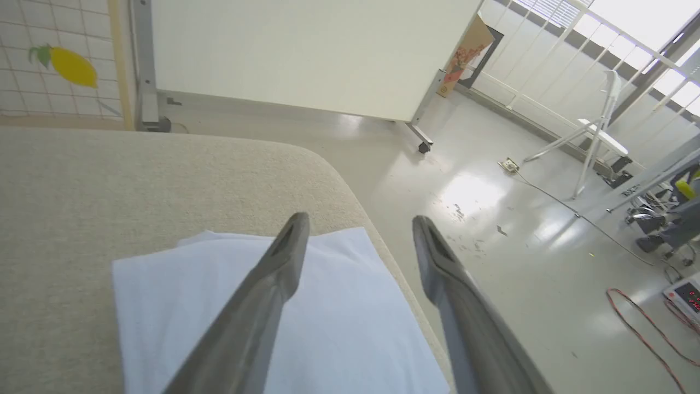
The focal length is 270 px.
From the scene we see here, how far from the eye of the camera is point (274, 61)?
93.4 centimetres

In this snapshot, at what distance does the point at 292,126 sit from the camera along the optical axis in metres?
1.233

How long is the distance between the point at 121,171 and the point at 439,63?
1333 millimetres

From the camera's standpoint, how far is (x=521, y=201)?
1.558 m

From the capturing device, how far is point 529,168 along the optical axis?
1969mm

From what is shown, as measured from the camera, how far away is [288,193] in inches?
13.60

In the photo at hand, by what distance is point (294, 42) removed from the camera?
917 mm

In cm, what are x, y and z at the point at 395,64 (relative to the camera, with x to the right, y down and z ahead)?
(19.1, -56.5, 116.1)

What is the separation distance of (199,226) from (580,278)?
1585 mm

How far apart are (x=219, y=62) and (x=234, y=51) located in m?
0.060

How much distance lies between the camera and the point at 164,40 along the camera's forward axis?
753mm

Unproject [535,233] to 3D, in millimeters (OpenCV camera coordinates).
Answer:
(931, 192, 1356)

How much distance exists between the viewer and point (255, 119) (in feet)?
3.803

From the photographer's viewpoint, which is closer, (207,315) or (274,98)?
(207,315)

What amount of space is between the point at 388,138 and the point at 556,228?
3.495ft

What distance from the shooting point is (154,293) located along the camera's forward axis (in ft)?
0.530

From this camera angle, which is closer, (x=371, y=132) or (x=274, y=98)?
(x=274, y=98)

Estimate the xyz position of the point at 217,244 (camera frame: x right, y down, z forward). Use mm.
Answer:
(-101, 37, 203)

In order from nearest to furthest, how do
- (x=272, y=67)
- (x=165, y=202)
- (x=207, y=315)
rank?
(x=207, y=315) < (x=165, y=202) < (x=272, y=67)

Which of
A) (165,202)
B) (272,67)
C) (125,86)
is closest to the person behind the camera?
(165,202)

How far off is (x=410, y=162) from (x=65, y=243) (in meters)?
1.326

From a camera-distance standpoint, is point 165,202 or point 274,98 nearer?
point 165,202

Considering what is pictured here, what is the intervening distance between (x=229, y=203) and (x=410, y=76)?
117.7cm
